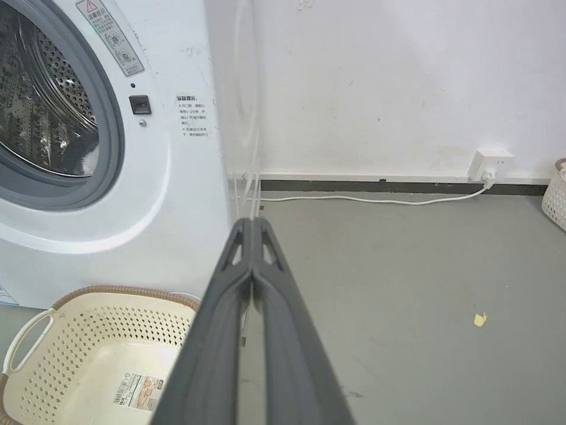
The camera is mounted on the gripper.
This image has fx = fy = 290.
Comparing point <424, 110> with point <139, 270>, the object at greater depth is point <424, 110>.
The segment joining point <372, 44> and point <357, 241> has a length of fifty-one centimetres.
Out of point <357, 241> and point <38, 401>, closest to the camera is point <38, 401>.
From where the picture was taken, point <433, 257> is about eighty centimetres away.
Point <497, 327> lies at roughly sixty-five centimetres from the camera.
